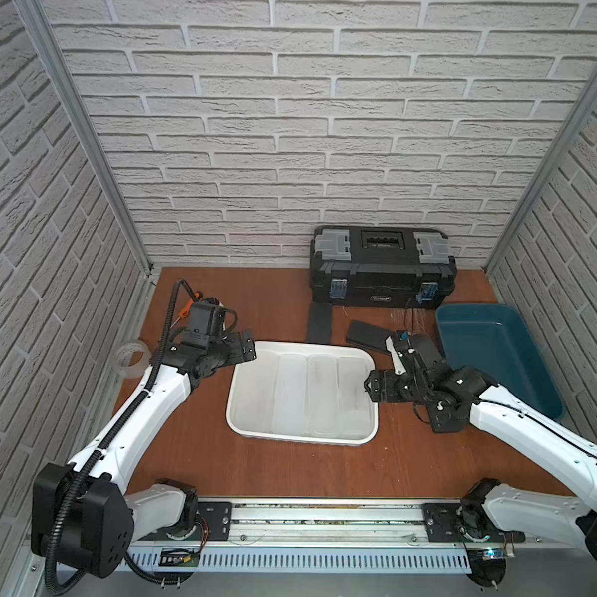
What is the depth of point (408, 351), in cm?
63.6
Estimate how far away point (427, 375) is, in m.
0.615
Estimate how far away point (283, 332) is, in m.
1.070
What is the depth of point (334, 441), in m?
0.817
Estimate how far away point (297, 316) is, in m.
1.107
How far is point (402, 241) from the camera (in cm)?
105.8
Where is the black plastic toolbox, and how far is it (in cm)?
(351, 265), 99.8 cm
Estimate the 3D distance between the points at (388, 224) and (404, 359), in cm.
62.3
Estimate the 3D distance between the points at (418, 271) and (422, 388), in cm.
43.4
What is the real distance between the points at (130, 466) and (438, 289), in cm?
86.2
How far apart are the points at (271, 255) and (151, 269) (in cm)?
41.9
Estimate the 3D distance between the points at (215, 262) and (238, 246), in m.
0.110
